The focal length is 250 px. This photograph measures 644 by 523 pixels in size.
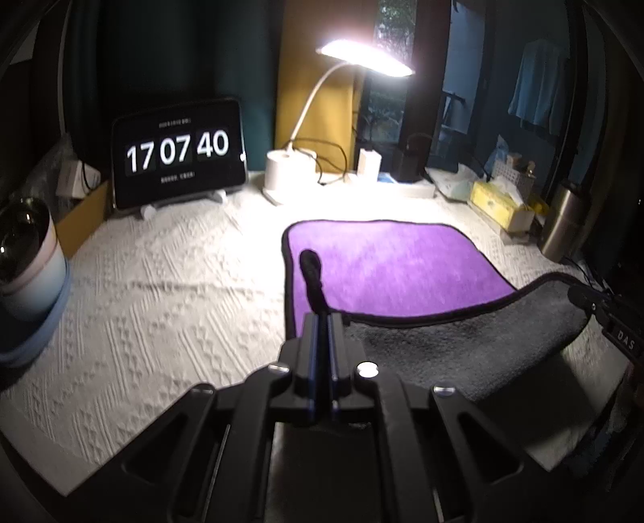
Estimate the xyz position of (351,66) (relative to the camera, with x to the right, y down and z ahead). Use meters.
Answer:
(0.053, -0.333, 0.324)

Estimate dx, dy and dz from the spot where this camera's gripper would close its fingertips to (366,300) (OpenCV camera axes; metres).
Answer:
(0.047, 0.005, 0.116)

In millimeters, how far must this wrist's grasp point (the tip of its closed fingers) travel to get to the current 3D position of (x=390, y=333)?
48

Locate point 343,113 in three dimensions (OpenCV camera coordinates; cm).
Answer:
(4.2, -26.9, 39.3)

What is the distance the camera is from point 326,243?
0.317 metres

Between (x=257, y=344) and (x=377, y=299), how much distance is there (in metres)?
0.127

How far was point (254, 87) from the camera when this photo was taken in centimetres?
36.4

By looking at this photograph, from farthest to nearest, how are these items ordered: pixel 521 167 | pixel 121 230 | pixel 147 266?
pixel 521 167, pixel 121 230, pixel 147 266

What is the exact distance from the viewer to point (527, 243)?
38.4 centimetres

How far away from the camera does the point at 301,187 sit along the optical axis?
1.376 ft

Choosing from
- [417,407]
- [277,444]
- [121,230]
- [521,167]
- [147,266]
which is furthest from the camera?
[521,167]

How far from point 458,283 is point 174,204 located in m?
0.456

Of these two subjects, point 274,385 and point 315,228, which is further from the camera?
point 315,228

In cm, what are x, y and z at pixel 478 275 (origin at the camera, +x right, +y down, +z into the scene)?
(21.8, 2.0, 29.1)

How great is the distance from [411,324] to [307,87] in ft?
1.345

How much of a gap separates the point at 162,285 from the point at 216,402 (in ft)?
0.710

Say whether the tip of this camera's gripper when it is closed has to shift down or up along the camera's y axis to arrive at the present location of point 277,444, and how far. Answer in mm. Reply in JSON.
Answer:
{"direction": "down", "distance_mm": 94}

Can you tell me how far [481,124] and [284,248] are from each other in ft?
7.828

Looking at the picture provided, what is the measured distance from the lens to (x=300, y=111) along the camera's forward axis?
0.388 meters

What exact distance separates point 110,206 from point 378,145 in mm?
555

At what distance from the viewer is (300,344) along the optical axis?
92mm

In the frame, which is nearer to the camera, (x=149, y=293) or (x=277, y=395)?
(x=277, y=395)

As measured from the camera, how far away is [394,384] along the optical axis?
0.225 feet

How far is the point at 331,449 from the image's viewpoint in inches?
5.39

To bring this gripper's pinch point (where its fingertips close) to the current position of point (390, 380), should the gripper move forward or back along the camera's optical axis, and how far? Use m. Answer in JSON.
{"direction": "back", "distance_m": 0.060}

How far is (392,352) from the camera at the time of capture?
13.5cm

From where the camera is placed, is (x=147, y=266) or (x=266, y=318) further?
(x=147, y=266)
